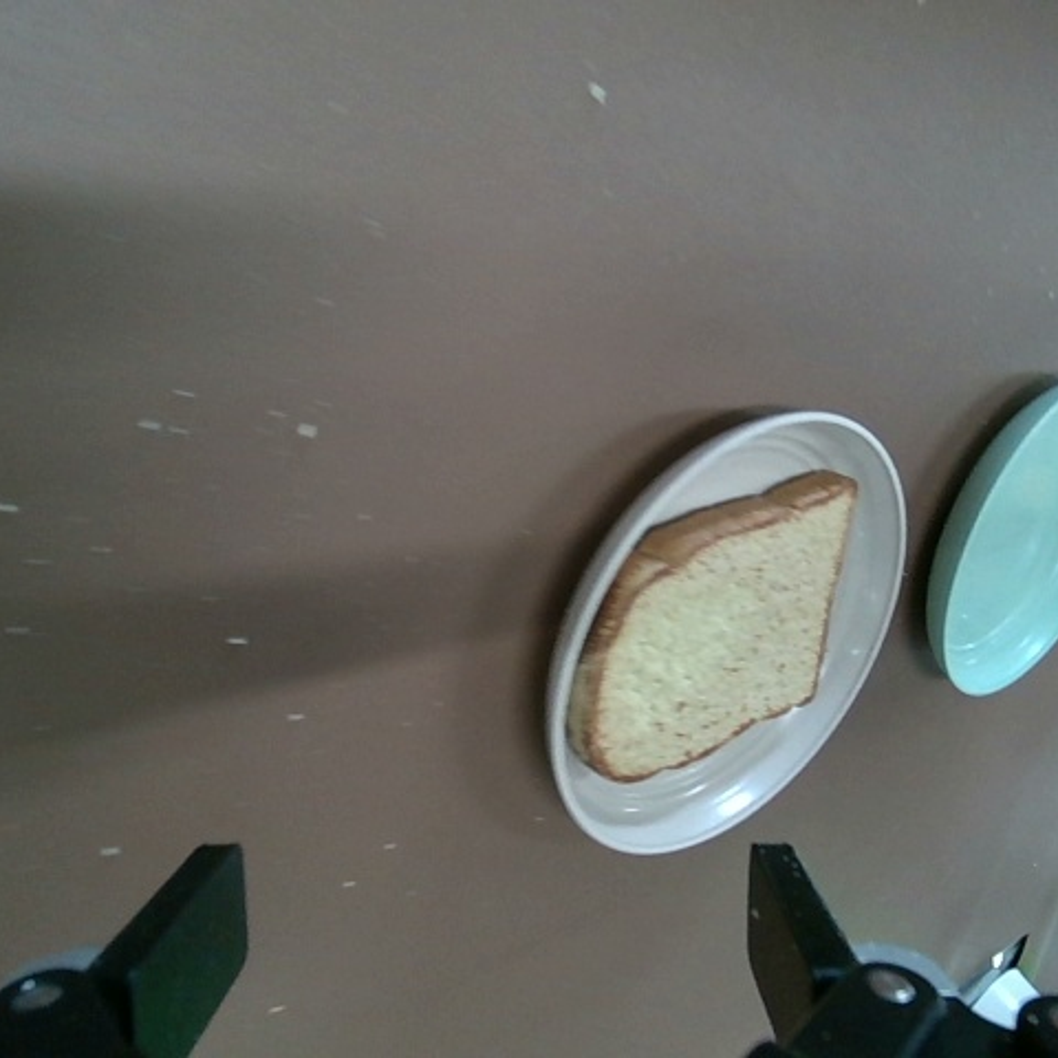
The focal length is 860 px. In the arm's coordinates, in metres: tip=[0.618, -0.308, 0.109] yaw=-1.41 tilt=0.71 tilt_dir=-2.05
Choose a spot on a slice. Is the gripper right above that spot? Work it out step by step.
Slice: pixel (706, 644)
Going straight down, the gripper lands at: (290, 597)
Error right in the image ≈ 0.157 m
Error up in the image ≈ -0.071 m
Image right, in the arm's axes = (cos(yaw), sin(yaw)) = (cos(-1.41), sin(-1.41)) = (0.160, -0.987)
Image up, in the arm's axes = (-sin(yaw), cos(yaw)) = (0.987, 0.160)
Move = error right × image right + error up × image up = 0.157 × (0.160, -0.987) + (-0.071) × (0.987, 0.160) = (-0.045, -0.166) m
Target = tip + move = (0.618, -0.308) + (-0.045, -0.166) = (0.573, -0.474) m
Distance to move = √((-0.045)² + (-0.166)²) = 0.172 m
Lined up (within 0.02 m)? 0.172 ≥ 0.02, so no
